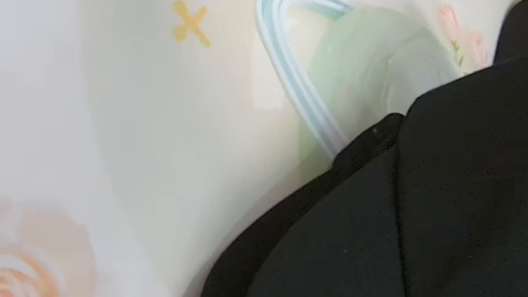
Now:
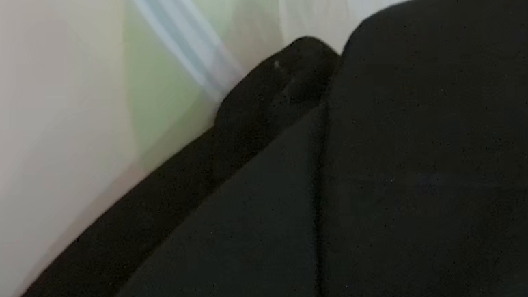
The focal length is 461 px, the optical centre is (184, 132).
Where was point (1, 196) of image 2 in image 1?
[239, 219]
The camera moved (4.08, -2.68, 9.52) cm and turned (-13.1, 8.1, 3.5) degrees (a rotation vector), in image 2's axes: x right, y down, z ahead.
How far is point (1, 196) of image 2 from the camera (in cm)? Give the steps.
In image 1: (239, 219)
Lens distortion: small, but non-square pixels can throw off triangulation
Depth by eye: about 11.3 cm
